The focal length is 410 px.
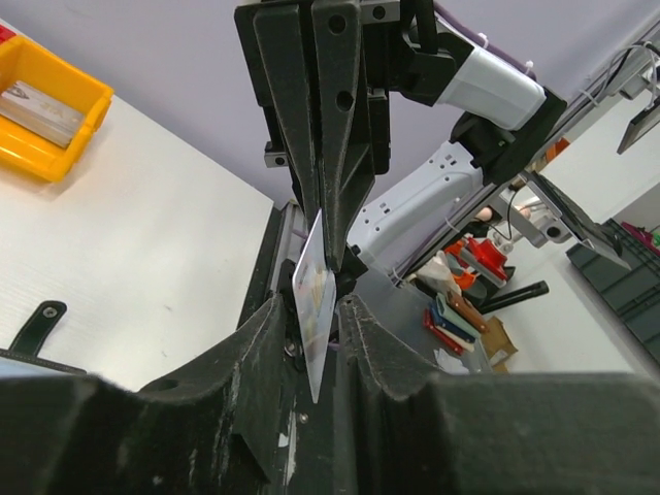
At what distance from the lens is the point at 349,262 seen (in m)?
0.526

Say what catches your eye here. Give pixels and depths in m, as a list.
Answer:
- card (315, 299): 0.168 m

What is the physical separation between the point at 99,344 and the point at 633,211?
307.2cm

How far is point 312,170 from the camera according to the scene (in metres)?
0.195

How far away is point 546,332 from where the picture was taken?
8.298 ft

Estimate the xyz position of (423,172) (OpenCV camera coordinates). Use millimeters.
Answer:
(121, -107, 540)

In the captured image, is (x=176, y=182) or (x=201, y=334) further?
(x=176, y=182)

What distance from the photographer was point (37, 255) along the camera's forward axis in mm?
409

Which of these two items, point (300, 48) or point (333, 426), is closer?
point (300, 48)

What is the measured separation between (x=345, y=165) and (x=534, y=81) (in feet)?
1.077

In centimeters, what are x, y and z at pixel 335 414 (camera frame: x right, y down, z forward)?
(0.4, 21.0, 52.3)

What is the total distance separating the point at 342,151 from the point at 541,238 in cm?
78.7

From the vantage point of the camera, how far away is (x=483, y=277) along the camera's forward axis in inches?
68.16

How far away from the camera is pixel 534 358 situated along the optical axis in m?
2.499

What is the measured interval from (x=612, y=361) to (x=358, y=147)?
250.5cm

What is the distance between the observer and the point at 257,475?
7.7 centimetres

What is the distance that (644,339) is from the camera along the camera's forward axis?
2.048 metres

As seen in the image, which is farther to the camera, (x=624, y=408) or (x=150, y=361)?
(x=150, y=361)
